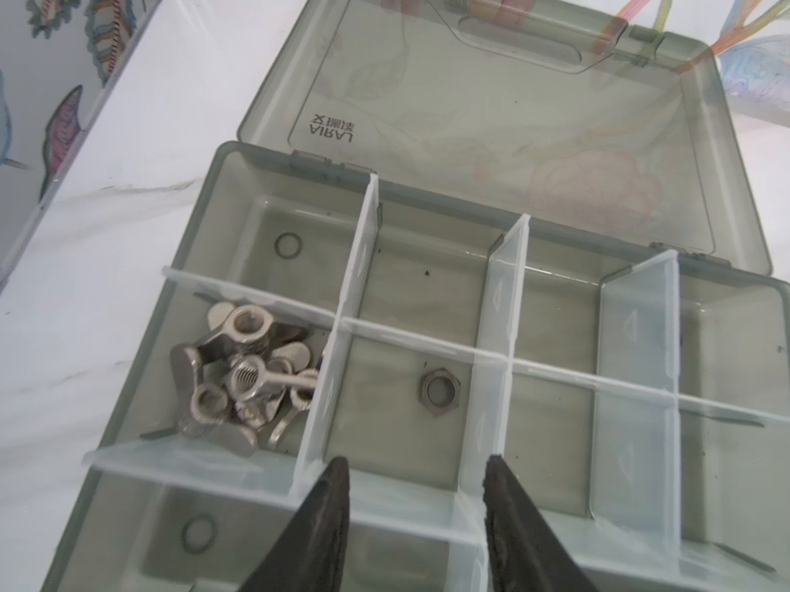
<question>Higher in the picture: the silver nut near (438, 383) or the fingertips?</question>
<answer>the silver nut near (438, 383)</answer>
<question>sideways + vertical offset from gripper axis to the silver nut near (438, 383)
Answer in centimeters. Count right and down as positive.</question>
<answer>(1.3, 4.1)</answer>
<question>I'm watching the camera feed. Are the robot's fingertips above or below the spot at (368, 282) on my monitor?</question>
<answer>below</answer>
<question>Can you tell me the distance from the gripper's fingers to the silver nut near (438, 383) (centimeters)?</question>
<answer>9.4</answer>
